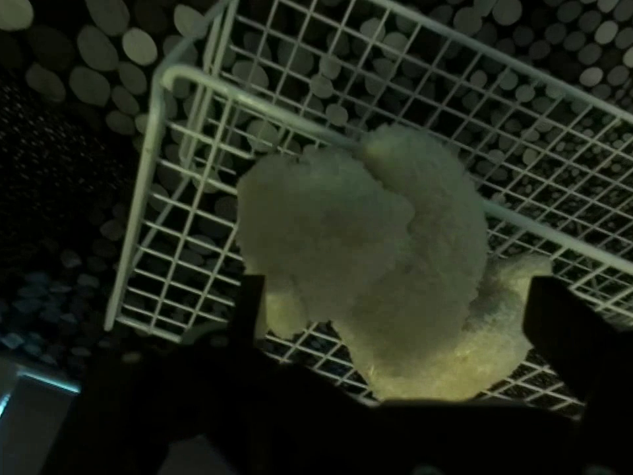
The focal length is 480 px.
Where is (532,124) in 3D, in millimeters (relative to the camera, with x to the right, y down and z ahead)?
(262, -138, 596)

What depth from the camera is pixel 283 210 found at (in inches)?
7.58

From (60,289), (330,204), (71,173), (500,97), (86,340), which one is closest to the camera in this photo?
(330,204)

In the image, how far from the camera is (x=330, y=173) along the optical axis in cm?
19.5

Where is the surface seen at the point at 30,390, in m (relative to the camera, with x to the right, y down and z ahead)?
(-0.710, 0.378, 1.176)

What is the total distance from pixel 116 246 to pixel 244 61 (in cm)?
41.7

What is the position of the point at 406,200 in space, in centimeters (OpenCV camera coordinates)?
(3.7, -1.5, 20.0)

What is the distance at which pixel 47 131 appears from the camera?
0.601 meters

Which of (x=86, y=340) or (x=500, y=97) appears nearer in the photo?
(x=500, y=97)

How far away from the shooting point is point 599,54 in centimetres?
52.7

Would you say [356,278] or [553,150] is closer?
[356,278]

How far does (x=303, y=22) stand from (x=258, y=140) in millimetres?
171

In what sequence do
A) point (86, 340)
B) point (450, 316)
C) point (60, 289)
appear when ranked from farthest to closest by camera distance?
1. point (86, 340)
2. point (60, 289)
3. point (450, 316)

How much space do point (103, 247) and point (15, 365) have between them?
0.580 meters

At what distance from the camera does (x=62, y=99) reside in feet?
2.053

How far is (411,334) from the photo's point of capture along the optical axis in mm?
211

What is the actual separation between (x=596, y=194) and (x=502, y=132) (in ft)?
0.555

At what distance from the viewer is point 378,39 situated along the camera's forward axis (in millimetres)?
542

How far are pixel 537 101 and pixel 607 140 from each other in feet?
0.357

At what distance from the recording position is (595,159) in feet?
2.040

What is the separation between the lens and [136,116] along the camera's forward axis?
0.644m

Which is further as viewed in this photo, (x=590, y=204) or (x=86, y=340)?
(x=86, y=340)

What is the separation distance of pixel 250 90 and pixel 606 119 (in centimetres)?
42.7
